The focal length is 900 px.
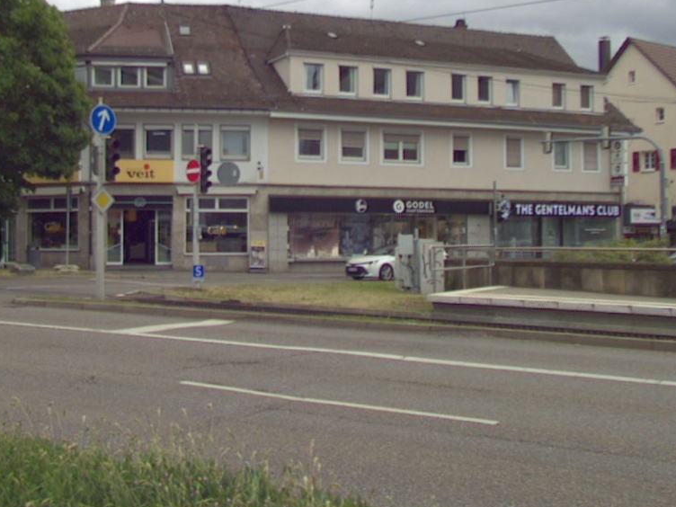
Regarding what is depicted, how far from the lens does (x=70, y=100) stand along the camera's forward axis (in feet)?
95.8

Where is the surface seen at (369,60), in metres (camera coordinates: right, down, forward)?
(1.40, -8.62, 41.62)

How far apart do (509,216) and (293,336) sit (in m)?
31.1

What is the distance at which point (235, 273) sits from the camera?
38.2 meters

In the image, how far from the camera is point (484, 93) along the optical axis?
45.0 meters

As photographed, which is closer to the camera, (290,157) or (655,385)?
(655,385)

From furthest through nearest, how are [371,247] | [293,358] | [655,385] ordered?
1. [371,247]
2. [293,358]
3. [655,385]

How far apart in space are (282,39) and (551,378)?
3496cm

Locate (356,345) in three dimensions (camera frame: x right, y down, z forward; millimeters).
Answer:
(237, 1302, 13393)

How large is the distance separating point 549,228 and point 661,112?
1387 cm

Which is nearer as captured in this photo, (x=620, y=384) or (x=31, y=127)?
(x=620, y=384)

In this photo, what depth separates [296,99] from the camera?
39351mm

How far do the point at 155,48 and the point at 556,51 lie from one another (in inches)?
949

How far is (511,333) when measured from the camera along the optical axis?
16074 millimetres

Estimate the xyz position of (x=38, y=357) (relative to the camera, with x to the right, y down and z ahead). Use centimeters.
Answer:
(-374, 127, 1087)

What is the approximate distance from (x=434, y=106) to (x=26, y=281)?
72.8 feet

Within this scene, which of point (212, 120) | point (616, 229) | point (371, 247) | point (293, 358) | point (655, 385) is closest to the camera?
point (655, 385)

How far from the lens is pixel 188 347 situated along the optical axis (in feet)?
40.6

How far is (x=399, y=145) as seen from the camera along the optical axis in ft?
137

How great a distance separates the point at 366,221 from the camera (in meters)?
42.5

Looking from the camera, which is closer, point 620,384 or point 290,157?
point 620,384

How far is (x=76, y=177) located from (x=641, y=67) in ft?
128

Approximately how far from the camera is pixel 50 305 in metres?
21.1
